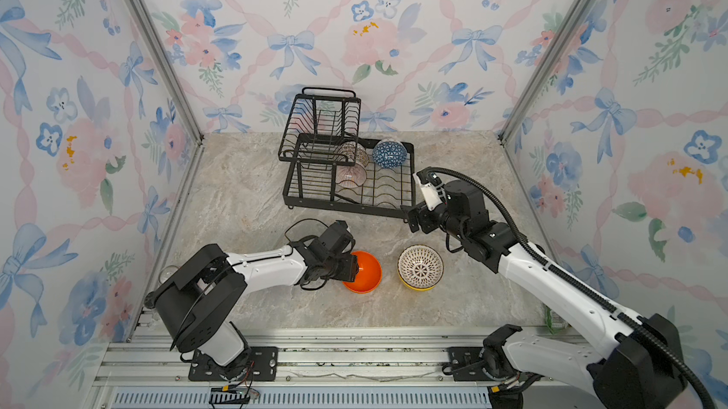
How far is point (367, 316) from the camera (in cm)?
82.3
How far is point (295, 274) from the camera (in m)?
0.61
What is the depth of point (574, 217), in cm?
92.2
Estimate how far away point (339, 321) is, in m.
0.82
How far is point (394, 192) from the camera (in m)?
1.06
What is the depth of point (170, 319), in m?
0.45
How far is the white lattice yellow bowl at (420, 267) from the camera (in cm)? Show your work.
Opposite edges: (420, 244), (420, 290)
True span ≈ 11.8 cm
Apparent span = 290 - 244 = 46 px
Focal length ≈ 320 px
Depth = focal length × true span / apparent span = 320 × 11.8 / 46 = 82.1 cm
